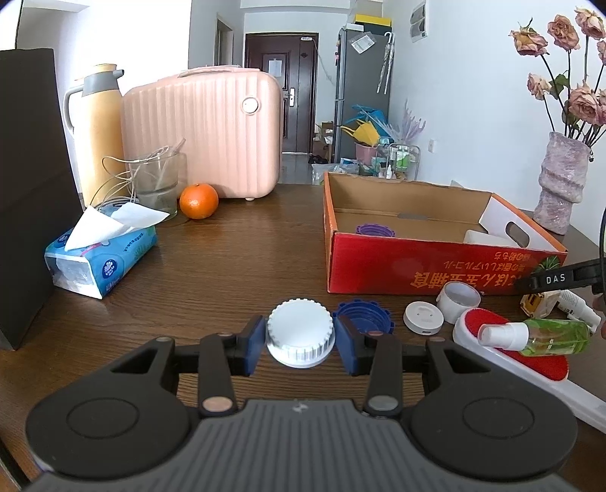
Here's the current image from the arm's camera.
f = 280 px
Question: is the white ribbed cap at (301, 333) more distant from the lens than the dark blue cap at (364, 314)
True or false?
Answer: false

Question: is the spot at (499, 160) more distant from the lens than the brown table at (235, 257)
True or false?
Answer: true

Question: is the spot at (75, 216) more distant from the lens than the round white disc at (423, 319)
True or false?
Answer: true

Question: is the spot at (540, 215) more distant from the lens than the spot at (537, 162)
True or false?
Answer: false

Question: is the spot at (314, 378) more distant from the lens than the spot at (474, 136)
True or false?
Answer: false

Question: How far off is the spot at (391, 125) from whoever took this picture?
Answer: Somewhere near 259.7 centimeters.

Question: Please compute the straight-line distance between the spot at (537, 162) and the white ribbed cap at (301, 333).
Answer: I'd say 114.5 centimeters.

